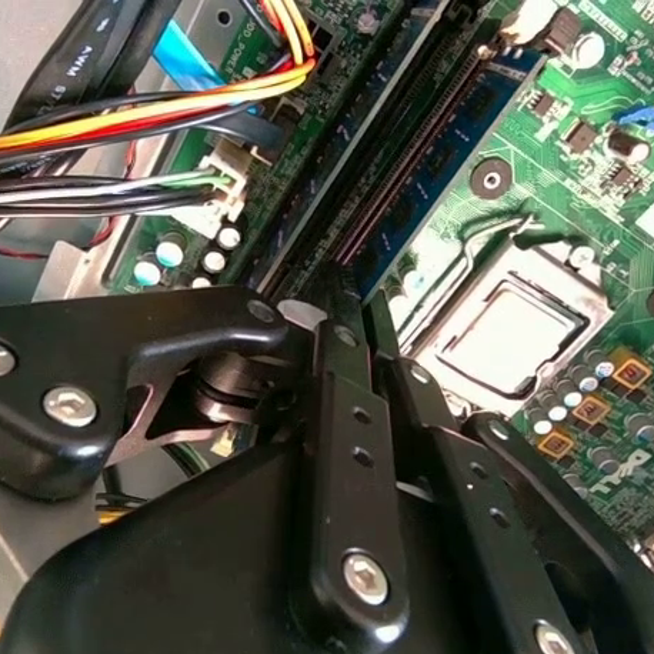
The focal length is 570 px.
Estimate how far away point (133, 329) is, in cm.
9.3
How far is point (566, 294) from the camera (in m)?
0.176
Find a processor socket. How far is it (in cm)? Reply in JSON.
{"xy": [517, 322], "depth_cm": 18.0}
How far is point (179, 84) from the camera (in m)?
0.117
